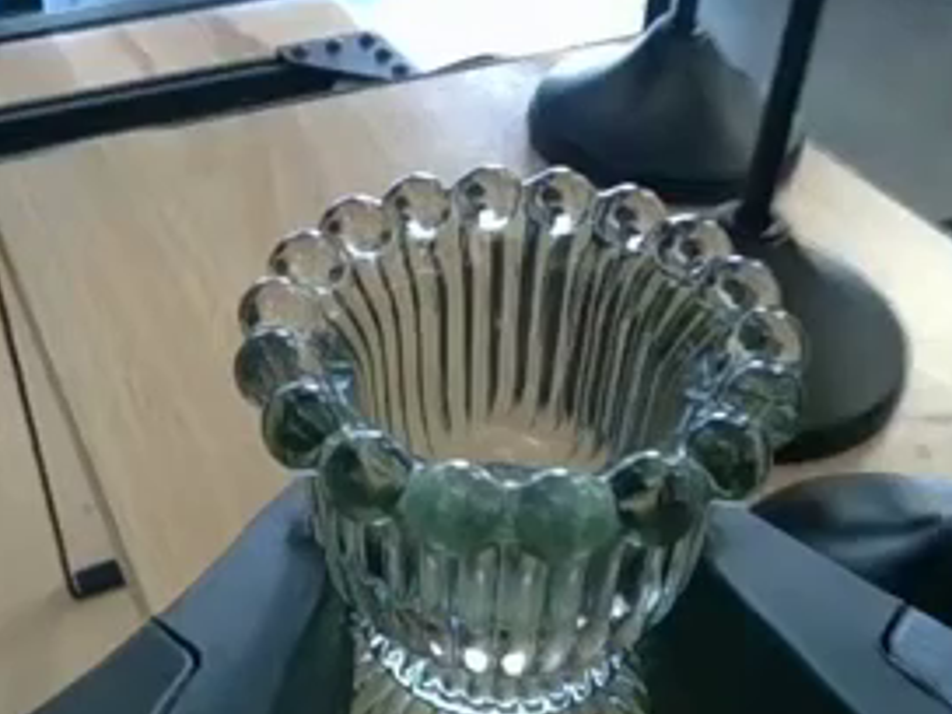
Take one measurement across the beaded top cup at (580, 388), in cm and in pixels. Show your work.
Physical size ≈ 4.1 cm
Edge pixels: (314, 522), (774, 292)
Size in pixels = sqrt((774 - 314)^2 + (522 - 292)^2) = 514 px
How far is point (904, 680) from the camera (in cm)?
6.7
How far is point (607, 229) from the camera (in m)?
0.101
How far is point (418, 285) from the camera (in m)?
0.105
